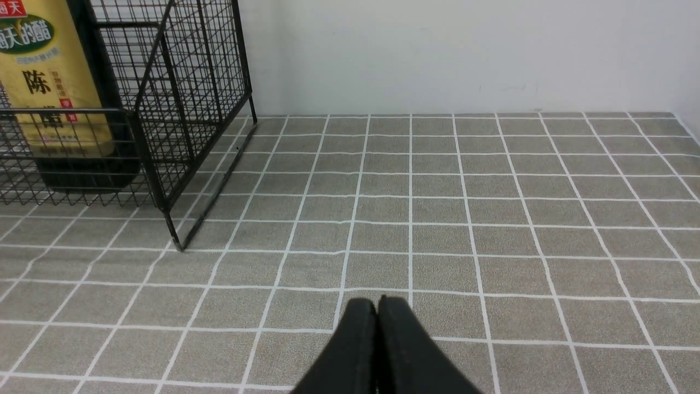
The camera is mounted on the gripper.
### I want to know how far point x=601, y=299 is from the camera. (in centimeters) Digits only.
33.6

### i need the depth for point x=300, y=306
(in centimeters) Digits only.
34.9

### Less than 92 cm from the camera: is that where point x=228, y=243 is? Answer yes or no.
Yes.

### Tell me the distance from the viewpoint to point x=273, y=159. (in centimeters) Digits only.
51.8

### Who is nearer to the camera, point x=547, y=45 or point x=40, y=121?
point x=40, y=121

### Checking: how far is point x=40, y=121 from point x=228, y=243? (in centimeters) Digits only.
15.9

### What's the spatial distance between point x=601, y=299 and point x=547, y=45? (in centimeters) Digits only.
30.5

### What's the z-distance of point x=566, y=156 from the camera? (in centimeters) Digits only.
48.8

